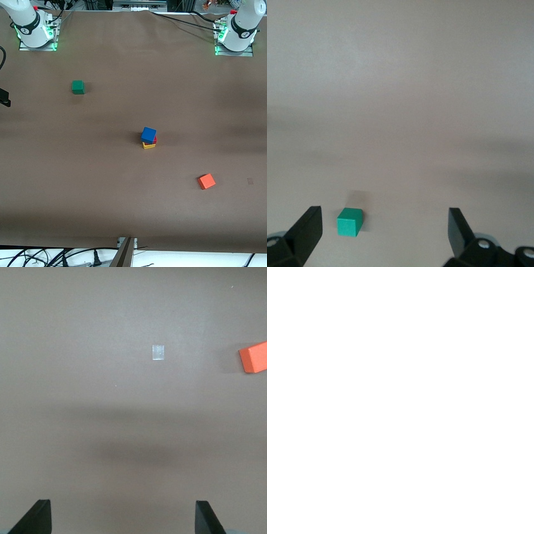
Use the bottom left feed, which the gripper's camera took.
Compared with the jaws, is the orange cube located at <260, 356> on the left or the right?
Right.

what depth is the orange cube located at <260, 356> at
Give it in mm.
462 millimeters.

